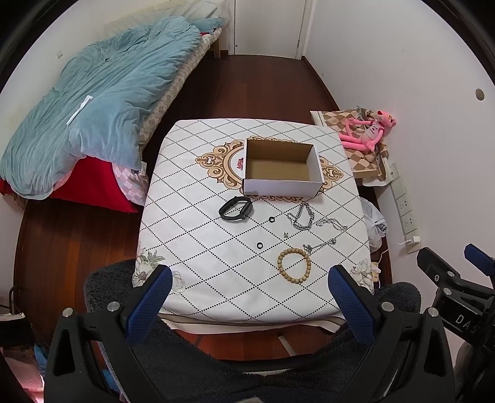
Input: How long is the cardboard box at (277, 168) please (mm)? Use a full sentence.
Output: The object referred to as the cardboard box at (277, 168) is roughly 199 millimeters long.
